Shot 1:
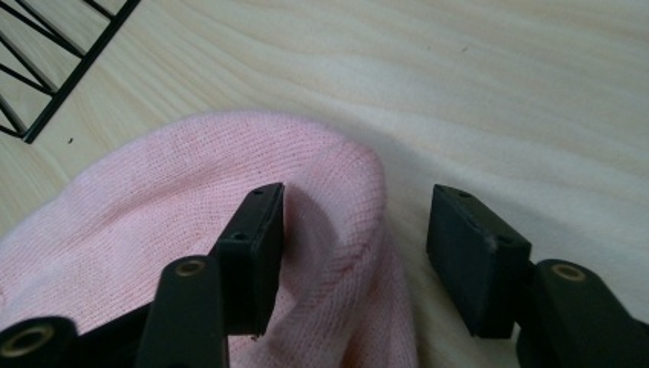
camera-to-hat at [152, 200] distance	11.1 centimetres
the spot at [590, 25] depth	11.6 centimetres
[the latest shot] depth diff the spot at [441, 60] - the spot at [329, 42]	-2.1 centimetres
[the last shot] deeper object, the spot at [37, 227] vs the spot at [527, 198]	the spot at [37, 227]
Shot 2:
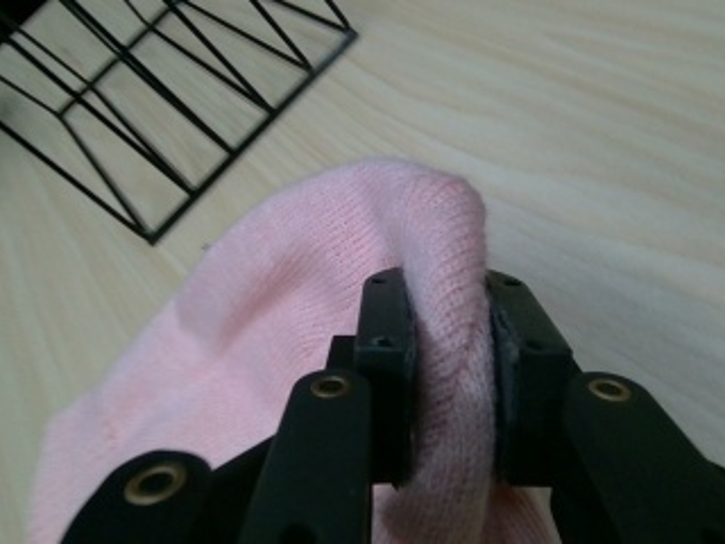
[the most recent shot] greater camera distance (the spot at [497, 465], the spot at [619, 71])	the spot at [619, 71]
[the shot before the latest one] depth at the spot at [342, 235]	7.7 centimetres
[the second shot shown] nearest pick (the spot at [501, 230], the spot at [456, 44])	the spot at [501, 230]
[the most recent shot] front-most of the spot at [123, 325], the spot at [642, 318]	the spot at [642, 318]
